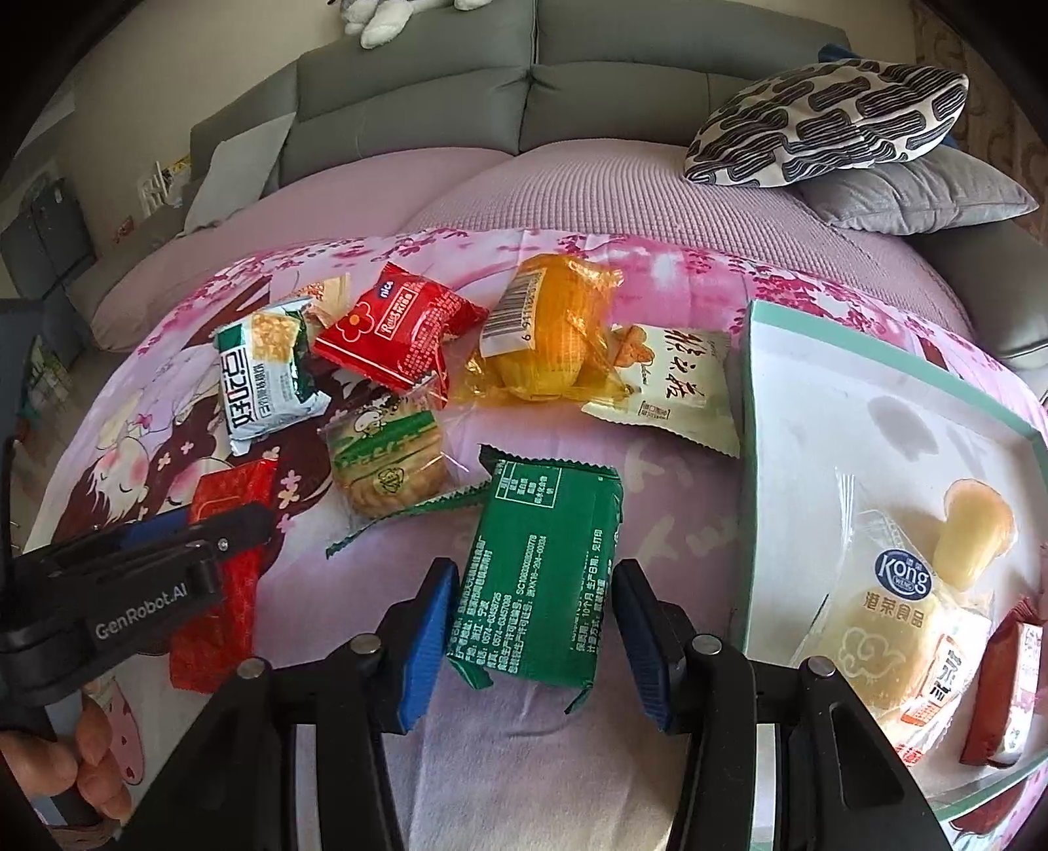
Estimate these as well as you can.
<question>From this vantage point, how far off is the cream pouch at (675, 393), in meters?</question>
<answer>Around 0.159m.</answer>
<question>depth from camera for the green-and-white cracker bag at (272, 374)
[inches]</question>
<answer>6.8in from the camera.</answer>
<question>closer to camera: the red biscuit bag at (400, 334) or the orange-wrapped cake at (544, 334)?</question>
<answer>It's the orange-wrapped cake.</answer>
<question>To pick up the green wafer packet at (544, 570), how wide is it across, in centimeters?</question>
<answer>roughly 4.0cm</answer>
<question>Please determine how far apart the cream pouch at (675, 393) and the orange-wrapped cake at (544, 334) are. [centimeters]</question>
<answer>Roughly 5.9cm in a straight line.</answer>
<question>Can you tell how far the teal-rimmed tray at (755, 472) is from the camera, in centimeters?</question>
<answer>About 11.7cm from the camera.</answer>
